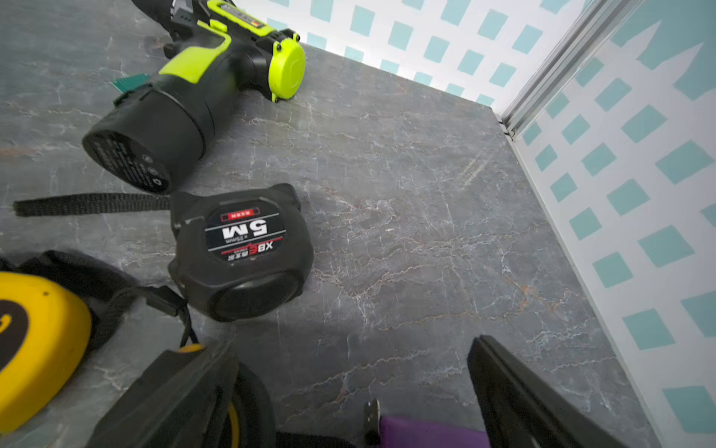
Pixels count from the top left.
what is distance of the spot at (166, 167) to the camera approx. 0.149 m
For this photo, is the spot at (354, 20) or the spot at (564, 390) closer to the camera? the spot at (564, 390)
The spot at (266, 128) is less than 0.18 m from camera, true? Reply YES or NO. NO
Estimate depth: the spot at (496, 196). approx. 0.284 m
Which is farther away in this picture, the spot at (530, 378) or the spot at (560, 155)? the spot at (560, 155)
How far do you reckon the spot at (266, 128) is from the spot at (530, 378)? approx. 0.246 m
